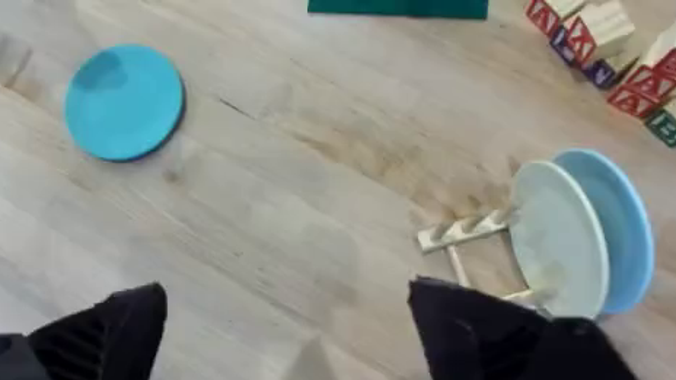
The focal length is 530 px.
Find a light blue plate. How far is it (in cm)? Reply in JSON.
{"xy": [603, 181], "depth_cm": 33.4}
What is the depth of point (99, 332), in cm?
15.4
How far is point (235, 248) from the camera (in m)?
0.462
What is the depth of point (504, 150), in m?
0.446
